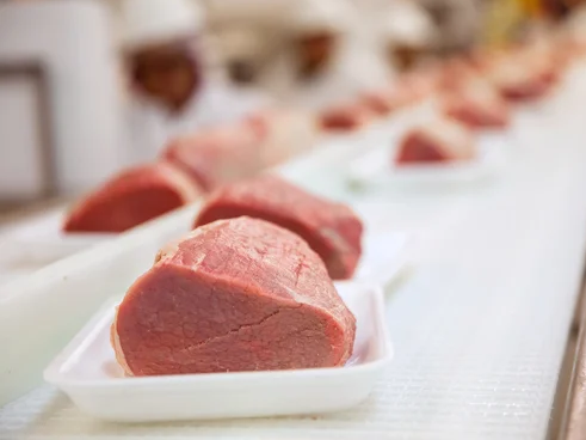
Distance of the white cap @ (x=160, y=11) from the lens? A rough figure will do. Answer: 3.8 metres
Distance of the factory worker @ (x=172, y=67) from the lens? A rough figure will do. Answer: 3.8 metres
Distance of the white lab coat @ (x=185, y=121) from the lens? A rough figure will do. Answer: 3.9 metres
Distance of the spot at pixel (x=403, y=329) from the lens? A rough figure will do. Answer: 2.0 metres
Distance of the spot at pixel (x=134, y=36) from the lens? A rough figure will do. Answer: 3.8 metres
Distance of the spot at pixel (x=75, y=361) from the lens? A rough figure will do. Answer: 1.8 metres
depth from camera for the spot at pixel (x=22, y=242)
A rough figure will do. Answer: 2.1 metres
